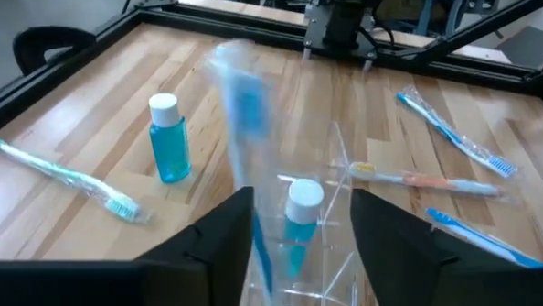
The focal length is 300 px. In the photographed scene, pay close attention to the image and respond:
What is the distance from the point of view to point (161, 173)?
29.3cm

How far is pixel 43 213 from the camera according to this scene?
263mm

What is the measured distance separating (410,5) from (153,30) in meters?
1.634

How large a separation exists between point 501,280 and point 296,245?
174mm

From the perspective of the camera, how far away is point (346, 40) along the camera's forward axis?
50.2 centimetres

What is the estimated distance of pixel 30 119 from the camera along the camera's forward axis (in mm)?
345

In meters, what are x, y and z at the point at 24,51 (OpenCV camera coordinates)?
(-0.333, -0.136, 0.403)

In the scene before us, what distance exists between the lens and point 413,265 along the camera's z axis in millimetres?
67

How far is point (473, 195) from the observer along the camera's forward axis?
1.068 feet

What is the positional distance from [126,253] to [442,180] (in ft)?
1.088

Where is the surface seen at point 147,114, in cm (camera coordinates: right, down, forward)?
(-15.4, -4.8, 37.2)

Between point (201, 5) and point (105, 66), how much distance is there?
0.846ft

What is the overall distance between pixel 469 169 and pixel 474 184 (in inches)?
1.34

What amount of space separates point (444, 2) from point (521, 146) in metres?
1.605

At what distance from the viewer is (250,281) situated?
0.781 ft

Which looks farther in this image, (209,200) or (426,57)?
(426,57)

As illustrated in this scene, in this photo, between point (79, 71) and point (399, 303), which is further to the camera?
point (79, 71)

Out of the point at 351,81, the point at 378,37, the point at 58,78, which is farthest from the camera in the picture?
the point at 378,37

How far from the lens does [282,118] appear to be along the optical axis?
393 mm

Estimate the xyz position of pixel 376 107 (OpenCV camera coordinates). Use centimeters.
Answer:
(15.5, -6.7, 43.3)

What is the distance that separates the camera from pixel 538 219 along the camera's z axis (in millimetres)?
310

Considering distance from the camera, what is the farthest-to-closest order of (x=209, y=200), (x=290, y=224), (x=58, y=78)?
(x=58, y=78), (x=209, y=200), (x=290, y=224)

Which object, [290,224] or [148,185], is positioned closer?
[290,224]
